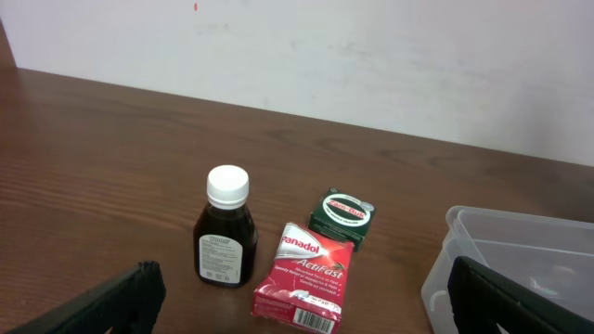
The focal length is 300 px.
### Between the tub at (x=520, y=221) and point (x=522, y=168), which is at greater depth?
Point (x=522, y=168).

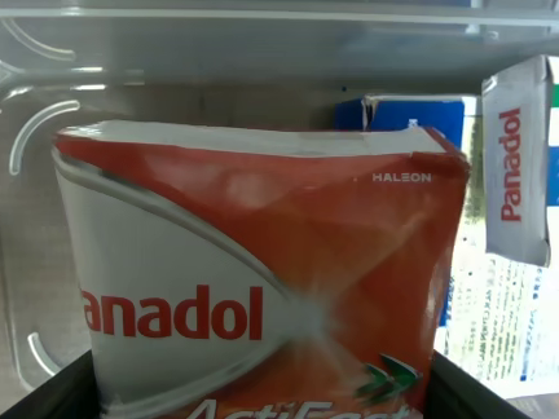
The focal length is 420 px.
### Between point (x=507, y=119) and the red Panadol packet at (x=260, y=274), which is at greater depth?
Point (x=507, y=119).

